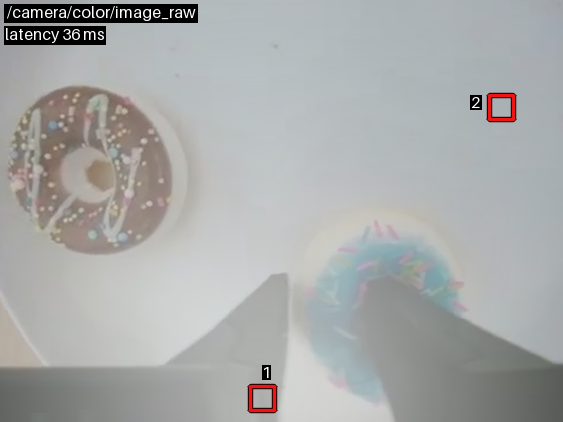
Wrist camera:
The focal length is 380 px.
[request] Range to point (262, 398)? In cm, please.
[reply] 6.3cm
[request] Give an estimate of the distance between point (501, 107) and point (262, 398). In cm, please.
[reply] 9.5cm
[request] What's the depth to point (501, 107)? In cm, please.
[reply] 10.1cm
